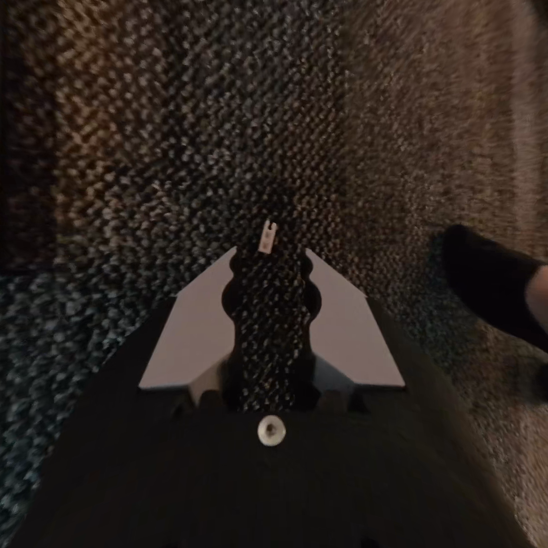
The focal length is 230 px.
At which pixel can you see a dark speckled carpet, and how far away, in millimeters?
(207, 133), 147 millimeters

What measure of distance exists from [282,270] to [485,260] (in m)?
0.188

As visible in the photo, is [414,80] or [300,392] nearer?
[300,392]

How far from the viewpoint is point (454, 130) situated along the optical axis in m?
0.233

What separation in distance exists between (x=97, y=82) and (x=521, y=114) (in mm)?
432

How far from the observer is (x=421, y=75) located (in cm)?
21.7

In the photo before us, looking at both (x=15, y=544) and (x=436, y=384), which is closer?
(x=15, y=544)

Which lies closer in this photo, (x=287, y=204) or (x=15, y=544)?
(x=15, y=544)

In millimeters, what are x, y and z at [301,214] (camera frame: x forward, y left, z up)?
(170, -20, 44)

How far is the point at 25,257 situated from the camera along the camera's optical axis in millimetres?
114

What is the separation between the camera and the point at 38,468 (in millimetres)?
114

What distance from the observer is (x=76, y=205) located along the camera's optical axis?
12.2 centimetres

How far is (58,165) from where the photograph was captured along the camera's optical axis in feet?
0.392

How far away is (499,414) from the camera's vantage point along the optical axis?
251 millimetres

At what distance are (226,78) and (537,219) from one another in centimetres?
38.8

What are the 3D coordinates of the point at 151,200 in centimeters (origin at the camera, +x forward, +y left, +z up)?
(13.5, 7.2, 4.3)

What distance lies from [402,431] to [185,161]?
0.162 metres

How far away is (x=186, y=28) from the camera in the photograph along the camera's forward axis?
143 millimetres
